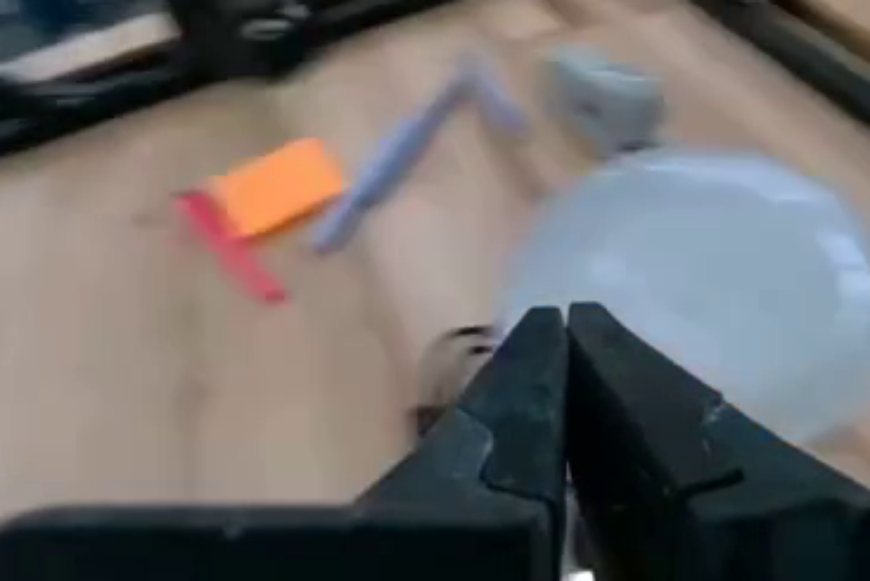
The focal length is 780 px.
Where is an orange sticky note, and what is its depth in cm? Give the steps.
Location: (280, 186)
Edges: (226, 213), (332, 160)
Span in pixels = √((332 − 226)² + (213 − 160)²) = 119 px
Physical span ≈ 7.6 cm
Distance = focal length × physical span ÷ span in pixels = 780 × 7.6 ÷ 119 = 49.8 cm
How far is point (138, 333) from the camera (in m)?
0.44
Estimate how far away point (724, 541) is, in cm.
5.2
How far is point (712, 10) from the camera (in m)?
0.57
